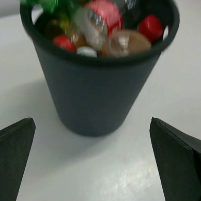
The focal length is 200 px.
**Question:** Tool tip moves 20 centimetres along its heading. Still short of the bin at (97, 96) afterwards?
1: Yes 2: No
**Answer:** 2

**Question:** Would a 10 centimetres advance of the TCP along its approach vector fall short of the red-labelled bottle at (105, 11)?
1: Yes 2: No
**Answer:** 1

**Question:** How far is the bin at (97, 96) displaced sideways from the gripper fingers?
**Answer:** 0.5 centimetres to the right.

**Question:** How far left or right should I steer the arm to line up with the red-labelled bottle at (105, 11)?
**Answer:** 1.5 centimetres to the right.

